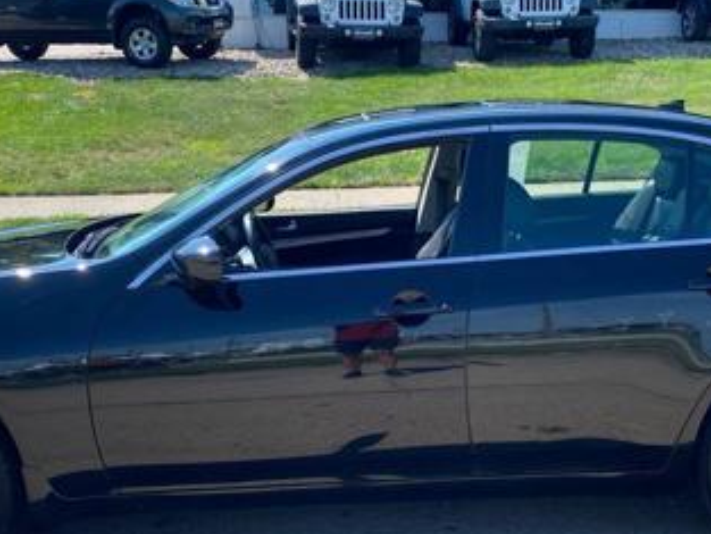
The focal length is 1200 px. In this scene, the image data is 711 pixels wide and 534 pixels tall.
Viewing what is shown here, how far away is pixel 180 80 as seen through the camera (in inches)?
652

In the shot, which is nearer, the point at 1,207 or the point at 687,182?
the point at 687,182

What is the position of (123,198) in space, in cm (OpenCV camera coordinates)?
(-192, -57, 1011)

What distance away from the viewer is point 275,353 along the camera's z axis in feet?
12.6

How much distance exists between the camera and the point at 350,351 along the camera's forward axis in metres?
3.85

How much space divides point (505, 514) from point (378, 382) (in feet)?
3.12

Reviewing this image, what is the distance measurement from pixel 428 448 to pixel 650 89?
1222cm

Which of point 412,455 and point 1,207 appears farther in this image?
point 1,207

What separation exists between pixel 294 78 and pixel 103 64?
137 inches

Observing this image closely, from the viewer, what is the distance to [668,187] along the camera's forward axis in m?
4.10

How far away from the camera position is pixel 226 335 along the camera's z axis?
386cm

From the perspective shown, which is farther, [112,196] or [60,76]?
[60,76]

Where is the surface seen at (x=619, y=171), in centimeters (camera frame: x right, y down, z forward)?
(93, -34, 418)

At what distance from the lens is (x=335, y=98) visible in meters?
15.0

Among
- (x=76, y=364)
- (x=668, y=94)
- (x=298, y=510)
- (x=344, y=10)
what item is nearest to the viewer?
(x=76, y=364)

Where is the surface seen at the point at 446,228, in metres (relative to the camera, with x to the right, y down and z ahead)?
(0.31, -0.13, 4.06)

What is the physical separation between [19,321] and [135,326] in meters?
0.37

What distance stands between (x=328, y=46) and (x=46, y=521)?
14.8m

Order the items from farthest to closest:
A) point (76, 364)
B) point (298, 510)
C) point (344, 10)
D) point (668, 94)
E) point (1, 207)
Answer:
point (344, 10) → point (668, 94) → point (1, 207) → point (298, 510) → point (76, 364)

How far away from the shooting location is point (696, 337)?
3886 mm

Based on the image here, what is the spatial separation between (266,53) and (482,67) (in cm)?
479

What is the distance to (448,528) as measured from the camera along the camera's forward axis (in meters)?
4.36

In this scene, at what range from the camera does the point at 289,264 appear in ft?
15.3
